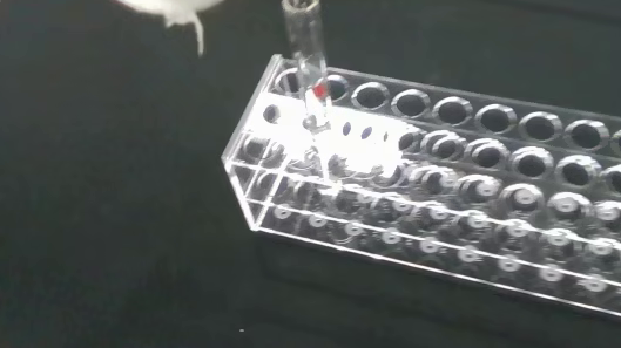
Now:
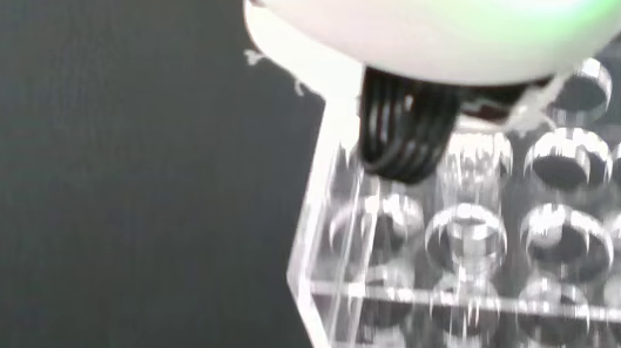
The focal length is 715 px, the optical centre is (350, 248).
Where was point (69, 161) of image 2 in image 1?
[88, 101]
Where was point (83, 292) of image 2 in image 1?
[90, 177]
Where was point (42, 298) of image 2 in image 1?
[68, 178]
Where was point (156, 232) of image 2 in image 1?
[133, 147]
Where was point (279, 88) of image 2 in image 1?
[217, 67]
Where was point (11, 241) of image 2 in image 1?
[52, 145]
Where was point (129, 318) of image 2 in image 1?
[113, 193]
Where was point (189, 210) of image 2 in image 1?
[153, 136]
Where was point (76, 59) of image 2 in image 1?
[97, 35]
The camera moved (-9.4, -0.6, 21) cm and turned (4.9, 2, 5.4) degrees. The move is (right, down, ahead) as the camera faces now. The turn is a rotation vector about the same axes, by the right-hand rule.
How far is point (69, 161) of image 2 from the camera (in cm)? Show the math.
In image 1: (88, 101)
Lens distortion: small
With the camera's turn undone = (88, 101) rotated by (-4.9, -2, -5.4) degrees = (53, 188)
Shift in y = 188 - 161 = 27 px
Pixels from centre = 188 - 248 = -60 px
Depth = (focal length * move down - pixels from centre * move ahead) / shift = (715 * (-0.6) - (-60) * 21) / 27 = (-429 - (-1260)) / 27 = 831 / 27 = 30.8 cm
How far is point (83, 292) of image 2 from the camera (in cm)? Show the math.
In image 1: (90, 177)
Lens distortion: small
With the camera's turn undone = (90, 177) rotated by (-4.9, -2, -5.4) degrees = (60, 264)
Shift in y = 264 - 292 = -28 px
Pixels from centre = 264 - 248 = 16 px
Depth = (focal length * move down - pixels from centre * move ahead) / shift = (715 * (-0.6) - 16 * 21) / (-28) = (-429 - 336) / (-28) = -765 / (-28) = 27.3 cm
